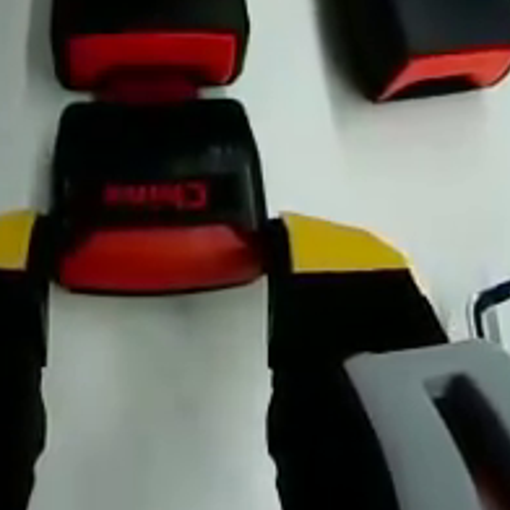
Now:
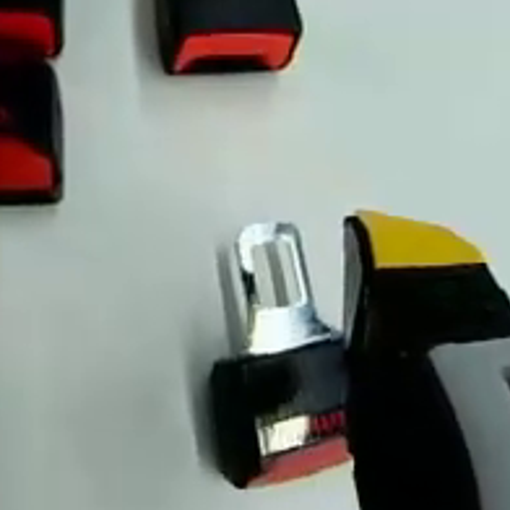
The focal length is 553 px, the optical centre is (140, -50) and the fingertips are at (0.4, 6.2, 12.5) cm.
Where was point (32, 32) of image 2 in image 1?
[202, 57]
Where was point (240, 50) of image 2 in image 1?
[462, 70]
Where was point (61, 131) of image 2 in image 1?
[260, 187]
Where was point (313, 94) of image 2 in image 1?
out of view
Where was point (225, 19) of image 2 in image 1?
[451, 34]
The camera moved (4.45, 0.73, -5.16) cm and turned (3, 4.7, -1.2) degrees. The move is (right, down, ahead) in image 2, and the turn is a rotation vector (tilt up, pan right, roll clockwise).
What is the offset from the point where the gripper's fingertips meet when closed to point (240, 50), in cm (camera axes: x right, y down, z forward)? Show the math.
Same point in image 1: (462, 70)
Lens distortion: too large to triangulate
Depth ≈ 19.6 cm
Right of the camera = (x − centre x) × depth / focal length = (240 − 140) × 19.6 / 553 = 3.5 cm
Down from the camera = (y − centre y) × depth / focal length = (50 − (-50)) × 19.6 / 553 = 3.5 cm
Offset = (right, down, depth) − fingertips = (3.5, 3.5, 19.6) − (0.4, 6.2, 12.5) = (3.1, -2.7, 7.1) cm
Between the fingers? no
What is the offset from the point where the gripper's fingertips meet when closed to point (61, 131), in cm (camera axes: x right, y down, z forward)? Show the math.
Same point in image 1: (260, 187)
Lens distortion: large, but it has little effect on this depth
Corrected for the turn = (260, 187) rotated by (-3, -4.7, 1.2) degrees = (210, 220)
Parallax in x = 210 − 61 = 149 px
Pixels from centre = 210 − 140 = 70 px
Depth = (focal length × move right − pixels from centre × move ahead) / parallax = (553 × 4.45 − 70 × (-5.16)) / 149 = (2460.85 − (-361.2)) / 149 = 2822.05 / 149 = 18.9 cm
Right of the camera ≈ -2.8 cm
Down from the camera ≈ 6.5 cm
Offset = (right, down, depth) − fingertips = (-2.8, 6.5, 18.9) − (0.4, 6.2, 12.5) = (-3.2, 0.3, 6.4) cm
Between the fingers? no
